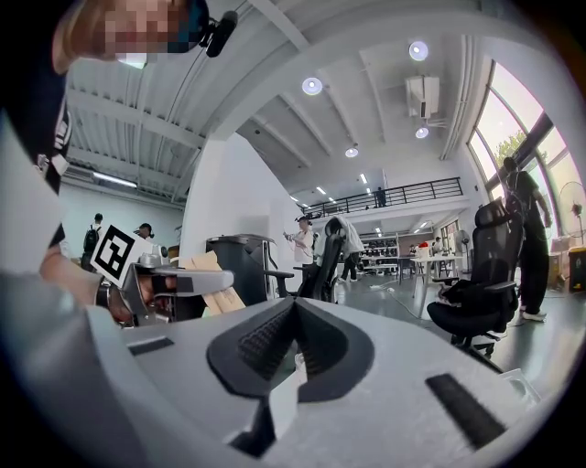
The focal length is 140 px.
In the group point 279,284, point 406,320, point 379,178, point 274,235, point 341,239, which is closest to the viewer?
point 279,284

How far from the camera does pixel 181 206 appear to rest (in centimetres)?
338.0

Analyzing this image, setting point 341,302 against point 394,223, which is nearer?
point 341,302

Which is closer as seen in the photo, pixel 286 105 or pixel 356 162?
pixel 286 105

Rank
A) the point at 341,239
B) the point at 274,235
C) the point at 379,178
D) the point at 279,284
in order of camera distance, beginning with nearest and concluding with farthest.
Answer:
1. the point at 279,284
2. the point at 341,239
3. the point at 274,235
4. the point at 379,178

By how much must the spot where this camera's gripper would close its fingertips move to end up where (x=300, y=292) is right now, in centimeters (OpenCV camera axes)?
(5.2, 45.4, 95.2)

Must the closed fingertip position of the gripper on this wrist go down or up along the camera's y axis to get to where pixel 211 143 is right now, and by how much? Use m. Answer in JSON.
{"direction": "up", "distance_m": 1.117}

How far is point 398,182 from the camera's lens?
489.8 centimetres

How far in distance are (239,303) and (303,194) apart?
838.6cm

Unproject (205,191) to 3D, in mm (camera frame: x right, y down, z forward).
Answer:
(-984, -422, 1327)

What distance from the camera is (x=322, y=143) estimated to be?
18.352 feet

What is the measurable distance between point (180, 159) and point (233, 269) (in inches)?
99.29

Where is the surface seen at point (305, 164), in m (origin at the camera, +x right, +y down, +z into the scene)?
(0.520, -3.375, 6.633)

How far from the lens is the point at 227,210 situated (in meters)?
2.342

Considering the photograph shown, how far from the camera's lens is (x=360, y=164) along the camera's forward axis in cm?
595.8

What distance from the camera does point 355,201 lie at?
6.305 metres

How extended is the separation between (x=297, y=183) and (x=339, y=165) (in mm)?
2529

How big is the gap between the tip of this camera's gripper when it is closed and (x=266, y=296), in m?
1.382

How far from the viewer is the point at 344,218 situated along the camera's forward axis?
1037mm

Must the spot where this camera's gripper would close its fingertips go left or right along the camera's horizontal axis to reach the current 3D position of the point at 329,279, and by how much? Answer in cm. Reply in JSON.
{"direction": "right", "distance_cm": 27.4}

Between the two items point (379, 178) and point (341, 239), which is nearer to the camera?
point (341, 239)

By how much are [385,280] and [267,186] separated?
4.566 metres

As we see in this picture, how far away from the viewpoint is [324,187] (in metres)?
7.659

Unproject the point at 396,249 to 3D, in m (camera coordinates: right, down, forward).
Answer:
(3.966, 0.790, 4.625)

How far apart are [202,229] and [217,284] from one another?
4.678 feet

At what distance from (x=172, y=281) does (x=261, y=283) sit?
1265 millimetres

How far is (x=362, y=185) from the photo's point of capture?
22.171 ft
